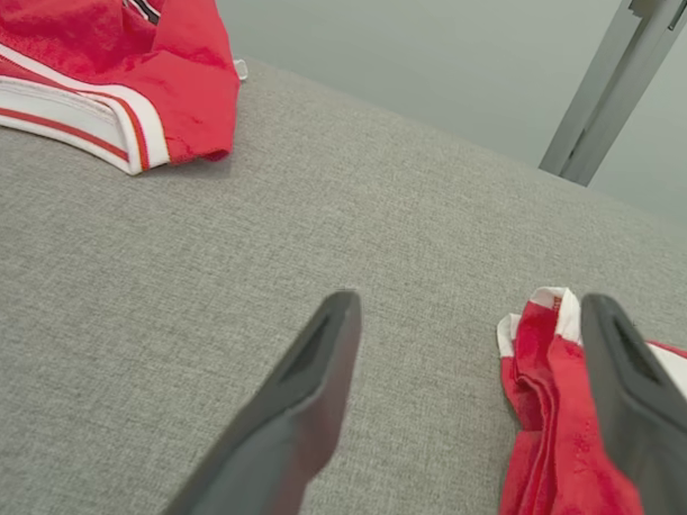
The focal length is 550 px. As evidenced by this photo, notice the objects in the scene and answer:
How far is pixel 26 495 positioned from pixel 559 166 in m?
0.694

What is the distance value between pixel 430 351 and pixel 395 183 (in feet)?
0.414

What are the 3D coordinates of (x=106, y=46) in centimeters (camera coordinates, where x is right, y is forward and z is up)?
(-12.5, 33.1, 11.4)

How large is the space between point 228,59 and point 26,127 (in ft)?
0.377

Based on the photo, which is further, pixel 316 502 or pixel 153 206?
pixel 153 206

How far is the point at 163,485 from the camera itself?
0.560 feet

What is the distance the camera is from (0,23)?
307 millimetres

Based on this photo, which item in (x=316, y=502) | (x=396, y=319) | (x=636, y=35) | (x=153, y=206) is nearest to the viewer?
(x=316, y=502)

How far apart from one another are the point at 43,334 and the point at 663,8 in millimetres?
671

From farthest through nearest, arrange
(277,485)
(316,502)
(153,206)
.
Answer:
(153,206)
(316,502)
(277,485)

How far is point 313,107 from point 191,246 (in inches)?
6.88

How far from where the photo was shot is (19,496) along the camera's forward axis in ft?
0.534

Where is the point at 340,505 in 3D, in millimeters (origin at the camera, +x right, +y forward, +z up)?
(-1, 173, -78)

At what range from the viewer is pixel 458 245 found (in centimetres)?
28.8

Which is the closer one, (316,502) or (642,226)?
(316,502)

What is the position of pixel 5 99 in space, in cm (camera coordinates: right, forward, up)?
(-15.0, 28.1, 7.1)

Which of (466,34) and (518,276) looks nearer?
(518,276)

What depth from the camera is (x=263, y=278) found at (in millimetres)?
239

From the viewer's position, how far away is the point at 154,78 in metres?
0.299

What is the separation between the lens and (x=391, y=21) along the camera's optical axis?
66.1 centimetres

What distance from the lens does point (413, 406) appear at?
204 mm

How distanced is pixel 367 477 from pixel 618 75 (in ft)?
2.083

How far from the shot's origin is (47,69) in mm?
311
